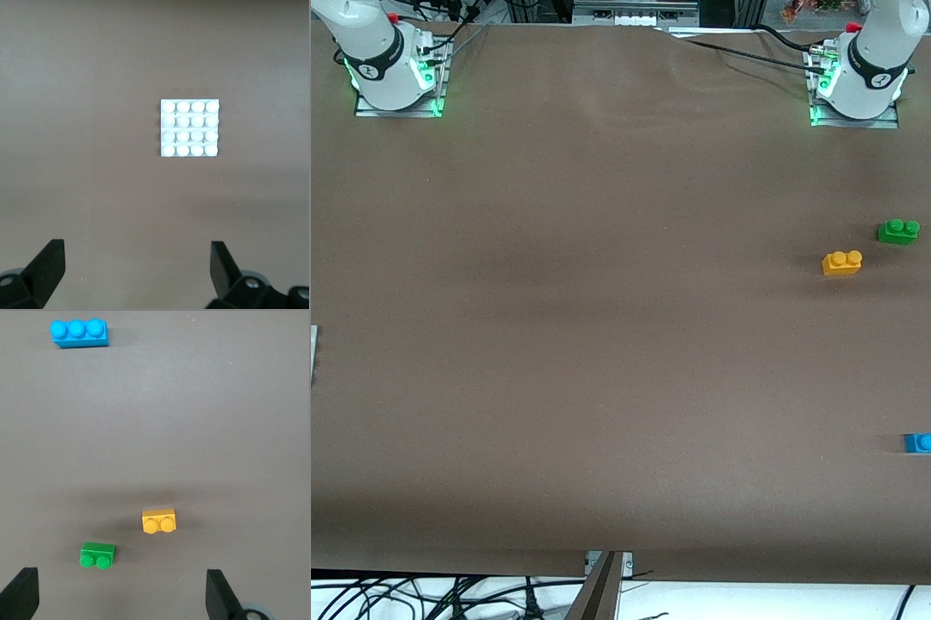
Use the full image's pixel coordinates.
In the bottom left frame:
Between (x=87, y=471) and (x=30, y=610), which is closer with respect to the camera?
(x=30, y=610)

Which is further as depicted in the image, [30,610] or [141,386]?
[141,386]

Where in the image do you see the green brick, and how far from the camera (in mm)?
[98,555], 526 mm

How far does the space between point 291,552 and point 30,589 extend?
1.908 ft

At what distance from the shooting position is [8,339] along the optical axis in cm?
50.5

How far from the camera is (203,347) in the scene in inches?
20.32

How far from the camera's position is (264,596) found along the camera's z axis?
0.610 m

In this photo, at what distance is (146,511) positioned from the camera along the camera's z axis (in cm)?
56.5

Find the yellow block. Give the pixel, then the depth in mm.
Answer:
(160, 521), 538 mm

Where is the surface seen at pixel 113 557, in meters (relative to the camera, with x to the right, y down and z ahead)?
(-0.078, 0.176, 0.535)

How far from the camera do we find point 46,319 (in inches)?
19.70

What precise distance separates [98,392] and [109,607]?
1.478ft

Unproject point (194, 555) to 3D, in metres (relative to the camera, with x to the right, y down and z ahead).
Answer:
(0.081, 0.186, 0.589)

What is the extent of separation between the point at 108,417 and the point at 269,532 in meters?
0.394

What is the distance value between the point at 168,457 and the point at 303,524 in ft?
1.000

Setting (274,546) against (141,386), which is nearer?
(141,386)

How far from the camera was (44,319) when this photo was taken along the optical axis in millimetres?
500

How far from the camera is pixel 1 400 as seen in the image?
524mm

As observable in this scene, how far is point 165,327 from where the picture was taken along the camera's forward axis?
1.668ft
